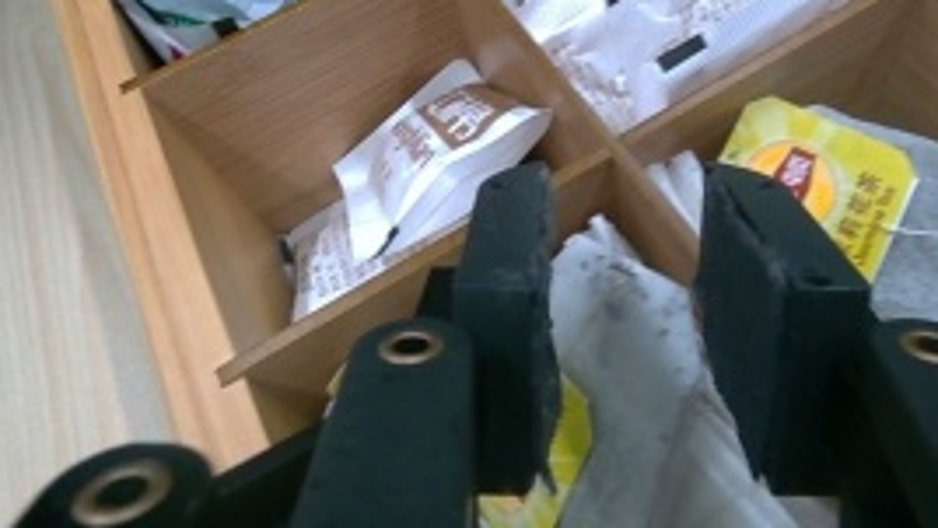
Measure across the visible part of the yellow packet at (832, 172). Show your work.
Real size ≈ 3.2 cm
Endpoints: (751, 105), (894, 223)
Apparent size = sqrt((894 - 751)^2 + (223 - 105)^2) = 185 px
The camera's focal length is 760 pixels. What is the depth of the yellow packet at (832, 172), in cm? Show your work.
Distance = focal length * real size / apparent size = 760 * 3.2 / 185 = 13.1 cm
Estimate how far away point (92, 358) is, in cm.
20.4
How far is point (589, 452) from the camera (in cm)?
10.8
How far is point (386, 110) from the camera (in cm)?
19.1
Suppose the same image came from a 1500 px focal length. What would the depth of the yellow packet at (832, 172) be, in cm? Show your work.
Distance = focal length * real size / apparent size = 1500 * 3.2 / 185 = 25.9 cm
